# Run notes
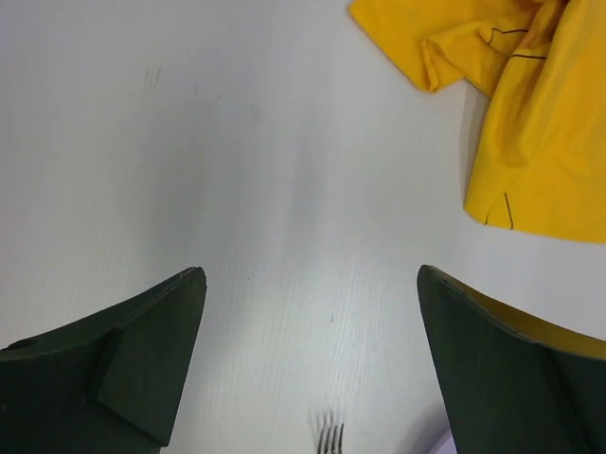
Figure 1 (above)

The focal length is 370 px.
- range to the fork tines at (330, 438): 34.6 centimetres
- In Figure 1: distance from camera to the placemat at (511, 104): 36.4 centimetres
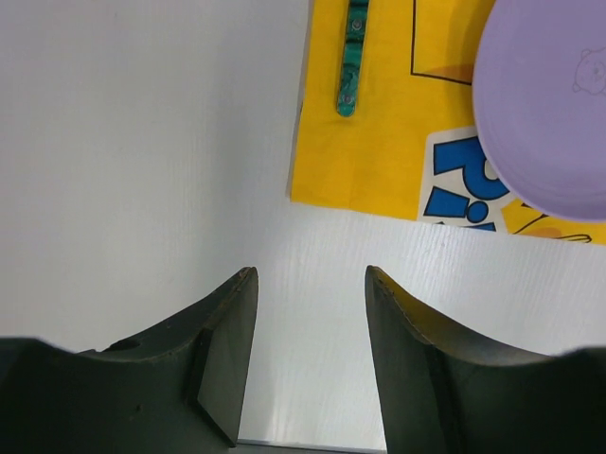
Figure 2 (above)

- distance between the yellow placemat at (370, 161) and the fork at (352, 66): 6.6 centimetres
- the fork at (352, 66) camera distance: 24.6 centimetres
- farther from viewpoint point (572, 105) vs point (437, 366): point (572, 105)
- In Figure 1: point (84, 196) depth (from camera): 29.9 centimetres
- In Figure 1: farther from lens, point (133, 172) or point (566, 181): point (566, 181)
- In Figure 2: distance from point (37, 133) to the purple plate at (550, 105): 36.7 centimetres
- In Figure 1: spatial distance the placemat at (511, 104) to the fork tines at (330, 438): 36.9 centimetres
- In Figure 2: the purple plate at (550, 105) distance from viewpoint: 25.8 centimetres
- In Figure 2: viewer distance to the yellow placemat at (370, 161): 27.2 centimetres
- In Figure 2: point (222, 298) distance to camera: 10.7 centimetres
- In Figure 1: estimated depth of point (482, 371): 9.3 centimetres
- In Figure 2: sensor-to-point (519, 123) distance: 26.1 centimetres
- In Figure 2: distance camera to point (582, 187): 27.2 centimetres
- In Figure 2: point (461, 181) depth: 27.8 centimetres
